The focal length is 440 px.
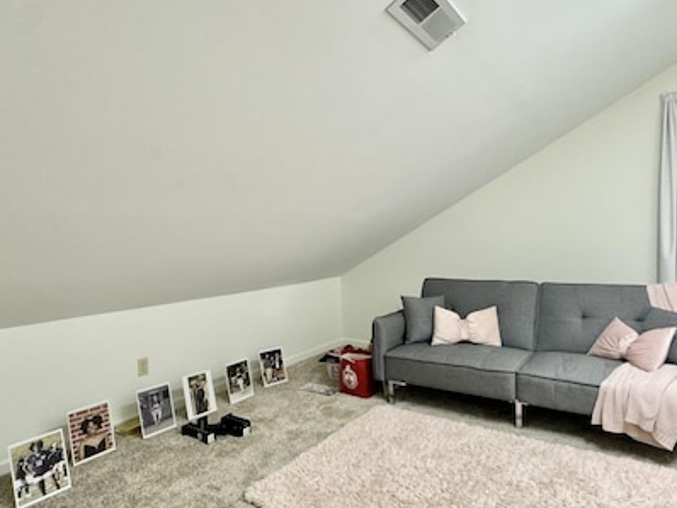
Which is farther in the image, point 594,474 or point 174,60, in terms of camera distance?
point 594,474

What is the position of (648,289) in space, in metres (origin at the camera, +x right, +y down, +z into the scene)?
(2.03, 0.24, 2.81)

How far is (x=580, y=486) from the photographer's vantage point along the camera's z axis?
6.40ft

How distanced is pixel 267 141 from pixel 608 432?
2424 millimetres

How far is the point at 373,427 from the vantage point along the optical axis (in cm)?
266

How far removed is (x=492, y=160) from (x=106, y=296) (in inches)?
109

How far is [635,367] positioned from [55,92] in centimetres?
295

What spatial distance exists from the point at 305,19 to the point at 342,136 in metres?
0.73

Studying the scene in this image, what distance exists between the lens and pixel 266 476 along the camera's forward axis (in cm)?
216

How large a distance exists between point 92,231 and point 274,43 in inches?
42.6

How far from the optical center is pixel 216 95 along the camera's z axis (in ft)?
4.92

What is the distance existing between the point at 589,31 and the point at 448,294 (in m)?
2.00

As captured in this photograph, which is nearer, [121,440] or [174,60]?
[174,60]

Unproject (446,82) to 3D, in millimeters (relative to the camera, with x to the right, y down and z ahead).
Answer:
(528, -829, 2126)

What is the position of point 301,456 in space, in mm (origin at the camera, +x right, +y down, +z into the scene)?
(-191, 1086, 2329)

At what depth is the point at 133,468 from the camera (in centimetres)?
231

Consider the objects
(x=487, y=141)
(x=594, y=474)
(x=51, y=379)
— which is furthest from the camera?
(x=487, y=141)

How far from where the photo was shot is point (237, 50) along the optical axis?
1.38 m

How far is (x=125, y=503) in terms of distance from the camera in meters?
1.99

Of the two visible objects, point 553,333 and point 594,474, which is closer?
point 594,474

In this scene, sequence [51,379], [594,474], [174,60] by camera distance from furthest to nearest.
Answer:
1. [51,379]
2. [594,474]
3. [174,60]

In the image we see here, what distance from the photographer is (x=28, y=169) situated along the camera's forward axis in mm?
1391

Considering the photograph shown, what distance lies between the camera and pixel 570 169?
11.3 ft
